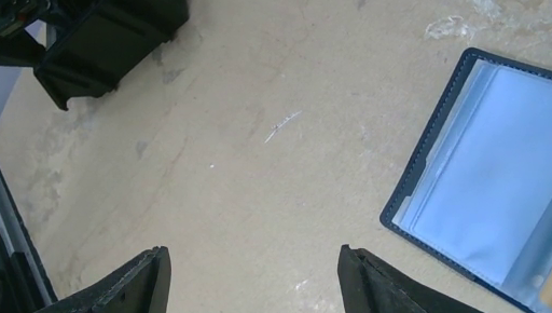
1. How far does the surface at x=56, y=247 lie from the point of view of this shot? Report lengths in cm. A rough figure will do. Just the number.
48
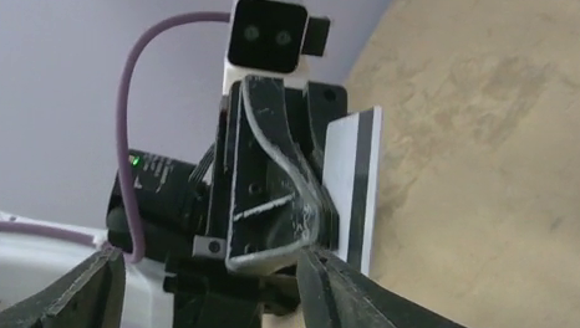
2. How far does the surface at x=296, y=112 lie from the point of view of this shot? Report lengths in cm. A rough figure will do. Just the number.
27
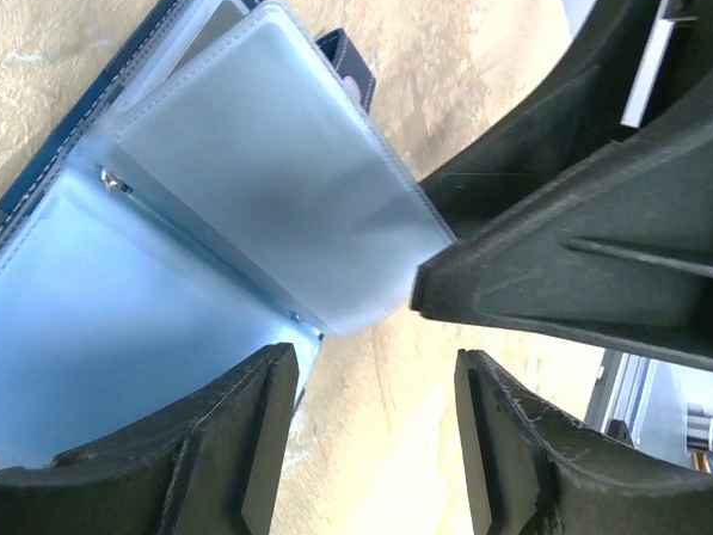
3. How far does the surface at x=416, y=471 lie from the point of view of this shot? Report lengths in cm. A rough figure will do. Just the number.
24
